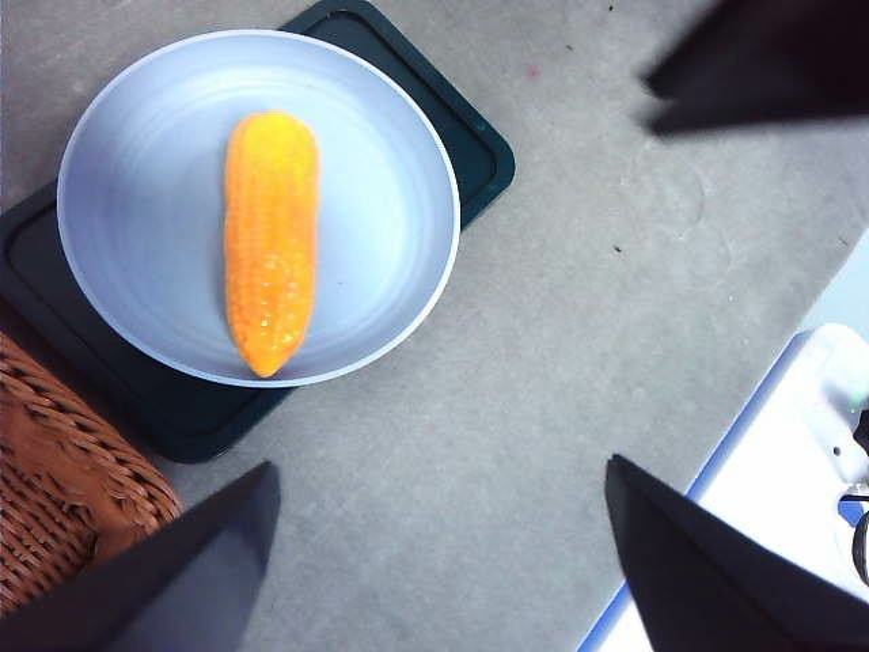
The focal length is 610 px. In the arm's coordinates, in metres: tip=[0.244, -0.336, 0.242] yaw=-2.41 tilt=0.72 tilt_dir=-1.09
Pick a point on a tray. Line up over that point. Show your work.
Tray: pixel (477, 143)
Spot straight below the gripper: (361, 516)
Gap right in the image ≈ 0.064 m
Gap up in the image ≈ 0.227 m
Image right, in the arm's axes = (cos(yaw), sin(yaw)) = (cos(-2.41), sin(-2.41)) = (-0.744, -0.668)
Image up, in the arm's axes = (-sin(yaw), cos(yaw)) = (0.668, -0.744)
Move = gap right × image right + gap up × image up = 0.064 × (-0.744, -0.668) + 0.227 × (0.668, -0.744) = (0.104, -0.212) m
Target = tip + move = (0.244, -0.336) + (0.104, -0.212) = (0.348, -0.548) m
Distance to move = √(0.104² + (-0.212)²) = 0.236 m
Lined up before the move (within 0.02 m)? 0.236 ≥ 0.02, so no
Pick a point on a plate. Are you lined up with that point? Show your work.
Plate: pixel (380, 177)
Spot straight below the gripper: (361, 516)
Gap right in the image ≈ 0.003 m
Gap up in the image ≈ 0.192 m
Image right, in the arm's axes = (cos(yaw), sin(yaw)) = (cos(-2.41), sin(-2.41)) = (-0.744, -0.668)
Image up, in the arm's axes = (-sin(yaw), cos(yaw)) = (0.668, -0.744)
Move = gap right × image right + gap up × image up = 0.003 × (-0.744, -0.668) + 0.192 × (0.668, -0.744) = (0.126, -0.145) m
Target = tip + move = (0.244, -0.336) + (0.126, -0.145) = (0.370, -0.481) m
Distance to move = √(0.126² + (-0.145)²) = 0.192 m
Lined up (within 0.02 m)? 0.192 ≥ 0.02, so no
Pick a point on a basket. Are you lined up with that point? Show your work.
Basket: pixel (60, 477)
Spot straight below the gripper: (361, 516)
Gap right in the image ≈ -0.131 m
Gap up in the image ≈ 0.016 m
Image right, in the arm's axes = (cos(yaw), sin(yaw)) = (cos(-2.41), sin(-2.41)) = (-0.744, -0.668)
Image up, in the arm's axes = (-sin(yaw), cos(yaw)) = (0.668, -0.744)
Move = gap right × image right + gap up × image up = -0.131 × (-0.744, -0.668) + 0.016 × (0.668, -0.744) = (0.108, 0.076) m
Target = tip + move = (0.244, -0.336) + (0.108, 0.076) = (0.352, -0.260) m
Distance to move = √(0.108² + 0.076²) = 0.132 m
Lined up (within 0.02 m)? 0.132 ≥ 0.02, so no
